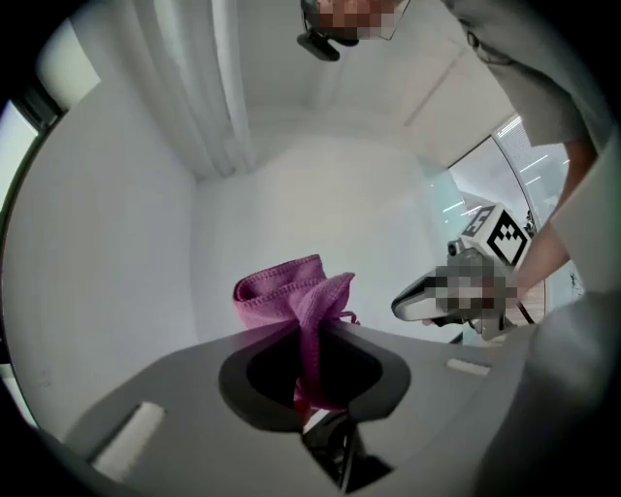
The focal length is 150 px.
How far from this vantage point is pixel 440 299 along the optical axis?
0.120 meters

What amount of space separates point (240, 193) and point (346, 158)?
1081 mm

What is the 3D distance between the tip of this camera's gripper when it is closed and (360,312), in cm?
107.1

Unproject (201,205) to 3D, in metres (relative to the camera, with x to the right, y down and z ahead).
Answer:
(-0.904, -0.361, 1.021)

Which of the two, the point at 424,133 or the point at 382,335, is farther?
the point at 424,133

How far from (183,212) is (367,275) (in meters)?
1.474

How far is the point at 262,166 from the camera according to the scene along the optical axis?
3.858ft

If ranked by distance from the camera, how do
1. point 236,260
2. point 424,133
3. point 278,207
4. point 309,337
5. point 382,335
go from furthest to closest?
point 424,133, point 278,207, point 236,260, point 309,337, point 382,335

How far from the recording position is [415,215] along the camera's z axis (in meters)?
1.317

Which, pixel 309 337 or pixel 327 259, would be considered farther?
pixel 327 259

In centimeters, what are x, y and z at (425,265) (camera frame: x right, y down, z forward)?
(112.5, 16.4, 120.9)

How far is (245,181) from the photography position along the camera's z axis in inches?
44.16

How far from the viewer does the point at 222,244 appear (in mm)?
988

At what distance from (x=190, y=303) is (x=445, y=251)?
2428 millimetres

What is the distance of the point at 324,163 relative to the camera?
1269 millimetres

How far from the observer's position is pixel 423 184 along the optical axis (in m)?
1.453

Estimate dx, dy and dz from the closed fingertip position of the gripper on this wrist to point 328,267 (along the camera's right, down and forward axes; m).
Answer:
(0.124, 0.084, 0.950)

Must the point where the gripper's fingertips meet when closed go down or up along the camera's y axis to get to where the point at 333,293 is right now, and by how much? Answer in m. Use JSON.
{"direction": "up", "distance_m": 0.020}

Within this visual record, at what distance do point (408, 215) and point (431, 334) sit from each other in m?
1.222

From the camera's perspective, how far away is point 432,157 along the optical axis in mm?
1668

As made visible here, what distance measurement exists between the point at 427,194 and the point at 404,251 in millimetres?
913

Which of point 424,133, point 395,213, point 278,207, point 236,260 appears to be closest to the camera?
point 236,260

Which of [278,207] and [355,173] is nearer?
[278,207]

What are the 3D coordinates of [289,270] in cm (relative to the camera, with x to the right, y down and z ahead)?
(-1.7, 1.8, 11.8)

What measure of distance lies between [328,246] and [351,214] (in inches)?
14.03

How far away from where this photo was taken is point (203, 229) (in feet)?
3.227

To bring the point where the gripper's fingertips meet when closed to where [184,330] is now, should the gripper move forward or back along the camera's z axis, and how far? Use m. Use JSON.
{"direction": "forward", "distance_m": 0.569}
